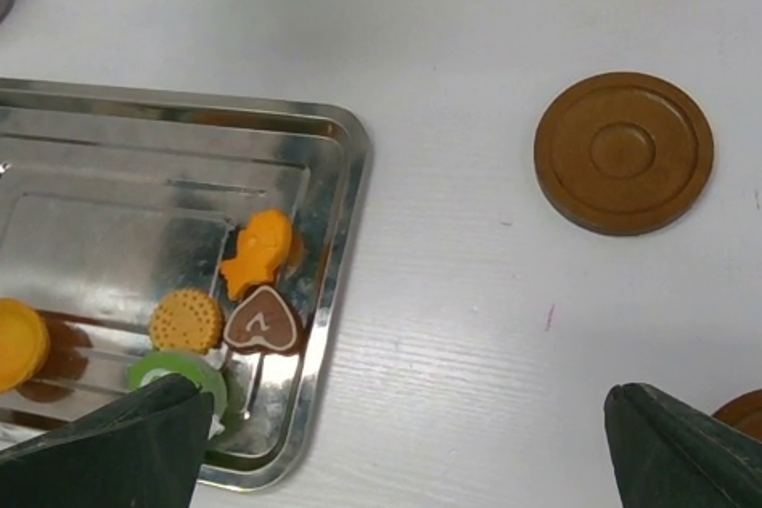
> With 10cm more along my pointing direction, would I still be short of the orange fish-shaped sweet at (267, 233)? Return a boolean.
True
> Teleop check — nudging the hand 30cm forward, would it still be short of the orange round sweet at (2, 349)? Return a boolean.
False
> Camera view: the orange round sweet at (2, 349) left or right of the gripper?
Left
